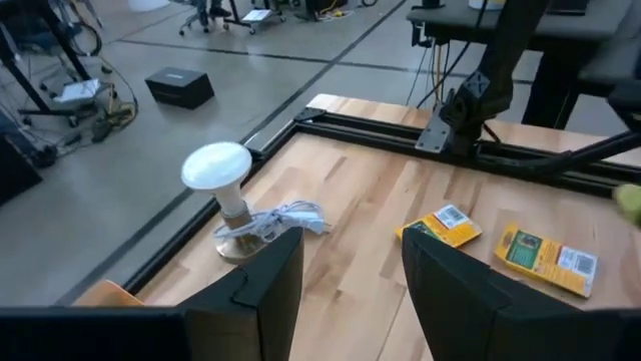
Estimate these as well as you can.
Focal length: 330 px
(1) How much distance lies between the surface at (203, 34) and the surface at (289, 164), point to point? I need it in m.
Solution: 4.29 metres
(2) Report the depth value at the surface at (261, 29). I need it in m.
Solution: 4.07 metres
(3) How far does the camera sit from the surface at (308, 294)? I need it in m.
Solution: 0.46 metres
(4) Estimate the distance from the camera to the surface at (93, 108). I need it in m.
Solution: 2.95 metres
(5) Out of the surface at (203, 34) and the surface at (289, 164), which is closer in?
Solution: the surface at (289, 164)
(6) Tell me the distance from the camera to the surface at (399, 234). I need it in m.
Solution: 0.50 metres
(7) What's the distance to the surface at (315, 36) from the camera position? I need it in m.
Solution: 3.66 metres
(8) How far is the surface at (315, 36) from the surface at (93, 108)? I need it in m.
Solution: 2.36 metres
